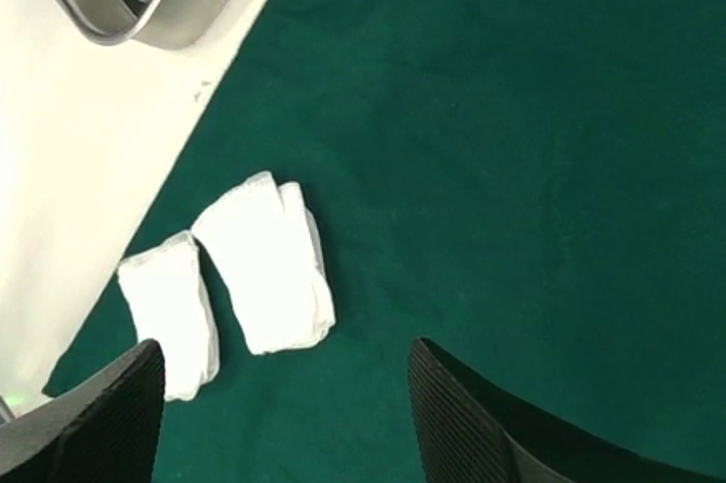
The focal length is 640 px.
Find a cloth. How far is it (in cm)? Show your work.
Location: (160, 281)
Opposite edges: (151, 249), (200, 386)
Size in pixels = sqrt((200 - 151)^2 + (386 - 249)^2) = 145 px
Physical size ≈ 7.2 cm
Depth = focal length * physical size / size in pixels = 640 * 7.2 / 145 = 31.8 cm
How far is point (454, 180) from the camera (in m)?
0.25
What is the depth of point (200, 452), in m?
0.32
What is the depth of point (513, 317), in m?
0.24
